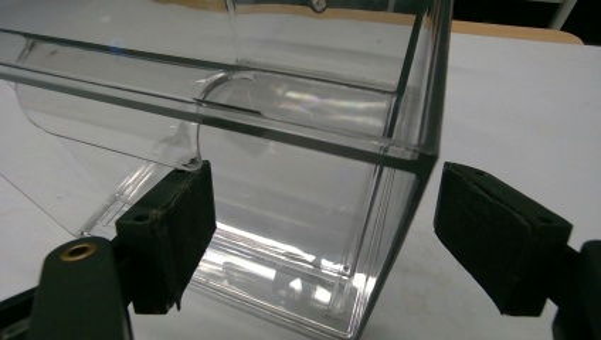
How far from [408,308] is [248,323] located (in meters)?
0.072

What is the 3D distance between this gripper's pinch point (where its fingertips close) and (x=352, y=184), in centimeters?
7.6

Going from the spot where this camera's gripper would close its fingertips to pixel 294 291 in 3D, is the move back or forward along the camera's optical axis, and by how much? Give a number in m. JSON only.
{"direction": "forward", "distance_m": 0.033}

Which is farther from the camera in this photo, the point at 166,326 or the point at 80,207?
the point at 80,207

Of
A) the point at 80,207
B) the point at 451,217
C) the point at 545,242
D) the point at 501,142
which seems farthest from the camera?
the point at 501,142

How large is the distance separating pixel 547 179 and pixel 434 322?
0.119m

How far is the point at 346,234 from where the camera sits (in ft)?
0.536

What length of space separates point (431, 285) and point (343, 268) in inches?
1.63

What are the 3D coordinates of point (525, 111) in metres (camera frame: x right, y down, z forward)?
(0.166, -0.043, 0.225)

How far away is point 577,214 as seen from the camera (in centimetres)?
16.6

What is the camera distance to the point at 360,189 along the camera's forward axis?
182mm

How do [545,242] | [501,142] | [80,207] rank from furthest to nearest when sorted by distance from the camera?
[501,142] > [80,207] > [545,242]

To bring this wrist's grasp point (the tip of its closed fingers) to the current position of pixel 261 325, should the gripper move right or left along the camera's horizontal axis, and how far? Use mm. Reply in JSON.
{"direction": "left", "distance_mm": 26}

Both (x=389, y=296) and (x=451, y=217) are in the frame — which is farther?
(x=389, y=296)

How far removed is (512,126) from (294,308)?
193mm

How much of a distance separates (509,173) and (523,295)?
0.472 feet

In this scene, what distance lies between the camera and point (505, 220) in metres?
0.070

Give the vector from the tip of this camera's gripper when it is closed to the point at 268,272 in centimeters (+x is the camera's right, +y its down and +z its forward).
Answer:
(-2.4, 4.4, 3.9)

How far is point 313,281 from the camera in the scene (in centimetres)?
14.8

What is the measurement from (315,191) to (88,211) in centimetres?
12.6

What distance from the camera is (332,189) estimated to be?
0.183 meters

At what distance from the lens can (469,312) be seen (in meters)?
0.136

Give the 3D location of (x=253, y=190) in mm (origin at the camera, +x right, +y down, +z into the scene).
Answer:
(-28, 13, 185)

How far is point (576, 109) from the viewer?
0.736ft

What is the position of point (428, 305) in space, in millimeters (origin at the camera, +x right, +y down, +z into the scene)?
(58, 61, 138)

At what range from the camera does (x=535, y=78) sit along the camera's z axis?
0.252 m

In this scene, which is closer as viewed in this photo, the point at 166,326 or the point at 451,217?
the point at 451,217
